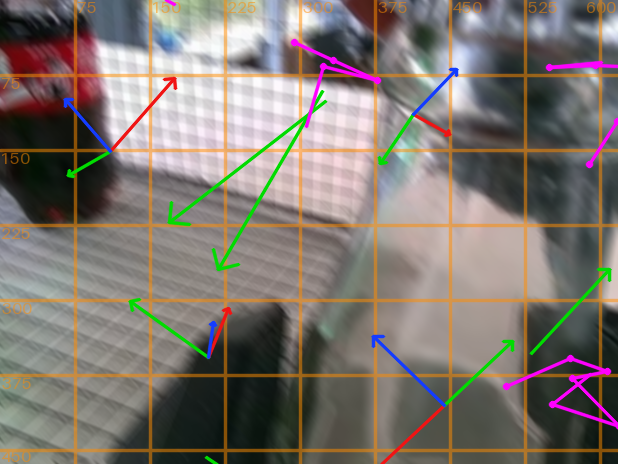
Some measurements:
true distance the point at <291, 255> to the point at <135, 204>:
4.2 inches
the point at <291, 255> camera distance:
12.6 inches
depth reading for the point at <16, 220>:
13.2 inches
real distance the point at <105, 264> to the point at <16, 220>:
2.7 inches
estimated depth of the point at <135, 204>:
14.2 inches
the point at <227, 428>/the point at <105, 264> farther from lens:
The point at <105, 264>
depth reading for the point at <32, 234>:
12.8 inches
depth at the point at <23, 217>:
13.4 inches
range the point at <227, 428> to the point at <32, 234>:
11.6 inches
